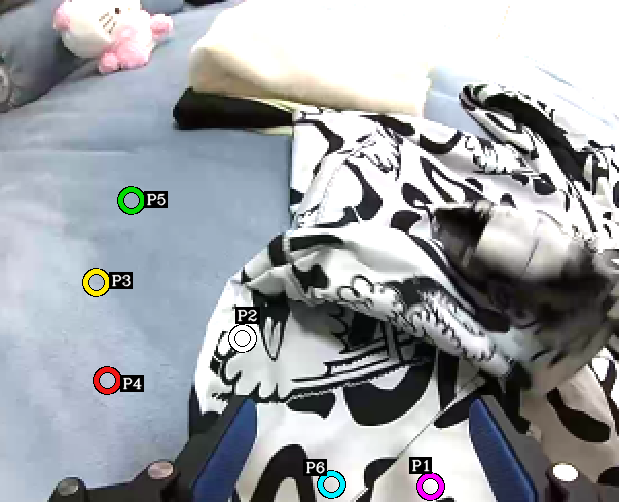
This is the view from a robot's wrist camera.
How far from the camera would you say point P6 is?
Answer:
About 13.9 centimeters from the camera.
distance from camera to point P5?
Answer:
That's 26.8 centimeters.
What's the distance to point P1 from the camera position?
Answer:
Estimated at 13.8 centimeters.
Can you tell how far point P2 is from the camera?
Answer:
Close to 17.3 centimeters.
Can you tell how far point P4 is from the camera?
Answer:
Approximately 16.5 centimeters.
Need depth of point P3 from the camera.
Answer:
Roughly 20.7 centimeters.
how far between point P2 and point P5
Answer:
Around 17.5 centimeters.
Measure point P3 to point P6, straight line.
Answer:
Around 19.3 centimeters.
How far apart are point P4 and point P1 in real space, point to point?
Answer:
18.4 centimeters
